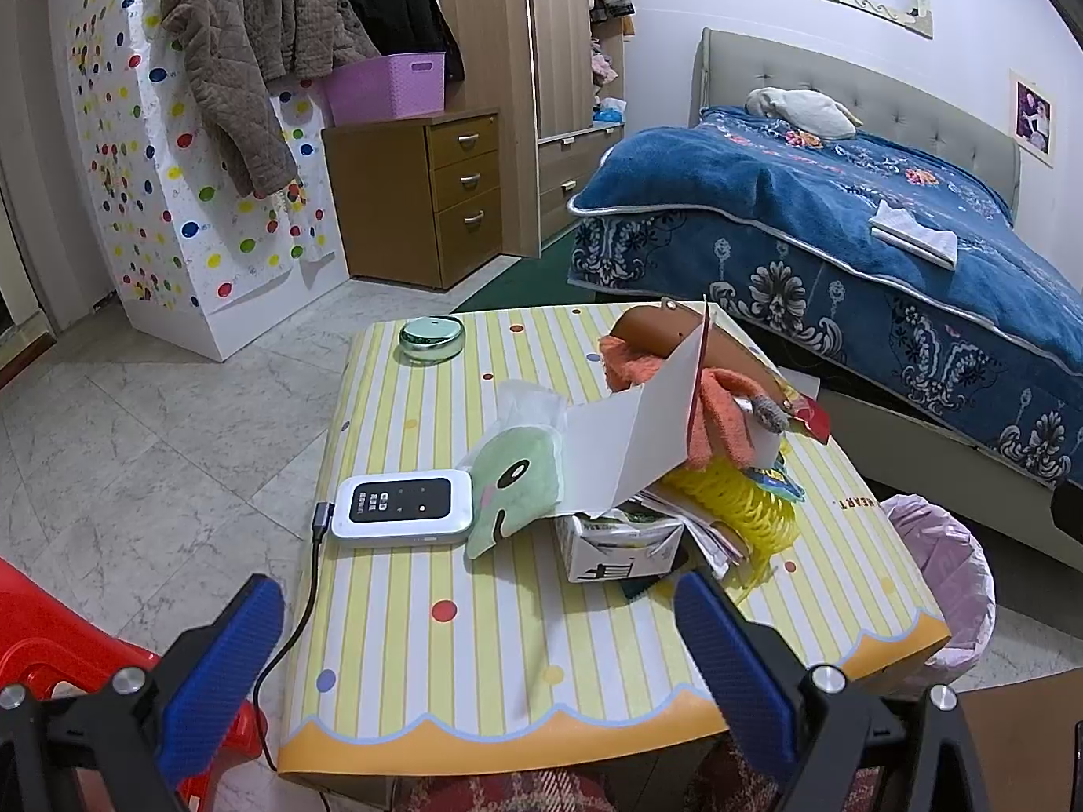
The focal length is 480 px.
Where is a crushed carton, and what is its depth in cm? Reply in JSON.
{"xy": [624, 544], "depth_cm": 25.2}
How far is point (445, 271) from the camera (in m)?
1.515
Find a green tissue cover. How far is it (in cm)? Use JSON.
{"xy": [519, 482], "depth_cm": 29.9}
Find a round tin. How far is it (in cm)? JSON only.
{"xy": [429, 337], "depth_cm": 47.7}
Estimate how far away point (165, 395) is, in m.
1.280
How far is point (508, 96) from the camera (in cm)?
132.0
